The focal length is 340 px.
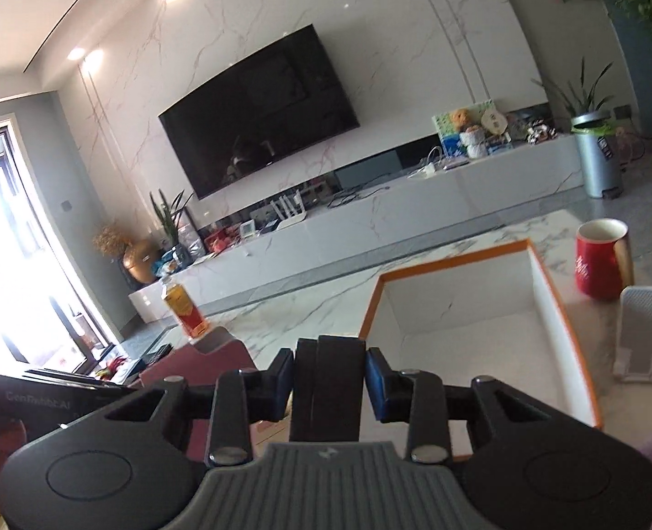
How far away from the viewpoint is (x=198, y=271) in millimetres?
2273

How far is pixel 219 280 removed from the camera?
7.454 ft

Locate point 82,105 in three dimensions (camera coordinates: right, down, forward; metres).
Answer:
(-2.049, -1.346, 2.092)

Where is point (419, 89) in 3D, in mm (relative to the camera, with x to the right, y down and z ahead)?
(524, -1001, 1717)

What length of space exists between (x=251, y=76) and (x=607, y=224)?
6.391 ft

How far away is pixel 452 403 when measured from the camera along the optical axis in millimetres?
85

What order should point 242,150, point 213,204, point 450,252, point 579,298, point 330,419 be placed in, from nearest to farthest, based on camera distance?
point 330,419
point 579,298
point 450,252
point 242,150
point 213,204

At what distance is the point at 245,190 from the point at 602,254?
213.4 cm

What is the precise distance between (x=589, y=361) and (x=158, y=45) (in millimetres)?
2671

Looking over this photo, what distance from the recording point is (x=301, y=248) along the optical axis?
2046 mm

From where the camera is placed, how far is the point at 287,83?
1.75 meters

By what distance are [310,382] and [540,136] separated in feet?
6.56

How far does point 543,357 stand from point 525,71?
6.360 feet

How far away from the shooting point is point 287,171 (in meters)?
2.10

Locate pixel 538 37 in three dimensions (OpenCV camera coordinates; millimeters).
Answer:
(1244, -1364, 1392)

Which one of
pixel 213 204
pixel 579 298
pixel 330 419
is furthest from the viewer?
pixel 213 204

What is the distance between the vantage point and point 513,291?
406 mm

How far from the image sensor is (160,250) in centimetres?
253.2

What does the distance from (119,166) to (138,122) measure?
1.370 ft

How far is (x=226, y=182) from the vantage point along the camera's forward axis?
6.923ft

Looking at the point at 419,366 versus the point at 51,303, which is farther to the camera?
the point at 51,303

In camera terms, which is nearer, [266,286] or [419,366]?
[419,366]

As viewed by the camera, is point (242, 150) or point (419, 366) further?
point (242, 150)
